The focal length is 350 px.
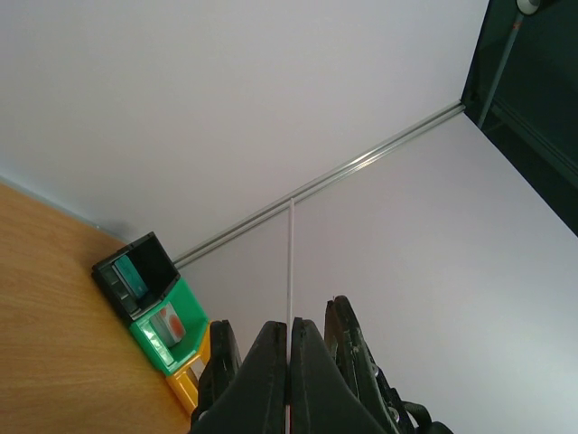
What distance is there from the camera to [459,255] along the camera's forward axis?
0.842m

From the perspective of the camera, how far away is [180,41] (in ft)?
1.695

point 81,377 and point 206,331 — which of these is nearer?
point 81,377

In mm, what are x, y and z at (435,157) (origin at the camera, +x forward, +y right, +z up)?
(962, 409, 155)

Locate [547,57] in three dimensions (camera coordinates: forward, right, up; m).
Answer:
(2.127, 1.588, 0.952)

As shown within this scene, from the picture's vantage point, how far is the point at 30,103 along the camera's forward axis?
19.52 inches

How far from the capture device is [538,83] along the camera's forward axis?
2.243 meters

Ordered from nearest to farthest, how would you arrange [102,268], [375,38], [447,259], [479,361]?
[102,268] → [375,38] → [479,361] → [447,259]

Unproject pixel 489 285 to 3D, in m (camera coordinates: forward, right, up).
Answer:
(0.797, 0.461, -0.161)

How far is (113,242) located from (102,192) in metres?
0.125

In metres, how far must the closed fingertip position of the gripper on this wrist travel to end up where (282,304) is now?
0.834

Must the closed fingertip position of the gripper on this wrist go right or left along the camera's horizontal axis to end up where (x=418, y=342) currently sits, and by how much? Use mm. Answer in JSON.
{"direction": "right", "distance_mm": 297}

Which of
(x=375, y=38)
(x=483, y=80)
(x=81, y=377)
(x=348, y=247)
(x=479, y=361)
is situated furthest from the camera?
(x=483, y=80)

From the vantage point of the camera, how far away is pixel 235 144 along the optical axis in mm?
744

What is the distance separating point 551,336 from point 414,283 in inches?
11.11

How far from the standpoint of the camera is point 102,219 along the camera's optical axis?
2.470 ft

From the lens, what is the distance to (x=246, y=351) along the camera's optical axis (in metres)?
0.878

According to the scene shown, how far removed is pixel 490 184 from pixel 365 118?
36.4 centimetres

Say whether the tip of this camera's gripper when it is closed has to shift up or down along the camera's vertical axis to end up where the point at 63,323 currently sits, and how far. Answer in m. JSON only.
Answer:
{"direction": "down", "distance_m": 0.126}

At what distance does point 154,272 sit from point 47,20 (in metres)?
0.501

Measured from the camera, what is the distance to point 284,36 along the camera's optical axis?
1.925 feet

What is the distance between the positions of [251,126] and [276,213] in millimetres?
340

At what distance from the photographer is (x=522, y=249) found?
0.810 metres

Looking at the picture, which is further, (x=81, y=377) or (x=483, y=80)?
(x=483, y=80)

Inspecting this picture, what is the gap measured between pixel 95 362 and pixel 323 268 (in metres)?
0.552

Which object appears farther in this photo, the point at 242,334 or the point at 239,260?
the point at 239,260

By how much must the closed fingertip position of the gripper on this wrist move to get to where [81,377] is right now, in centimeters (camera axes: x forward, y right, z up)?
(39.8, -28.9, -19.6)
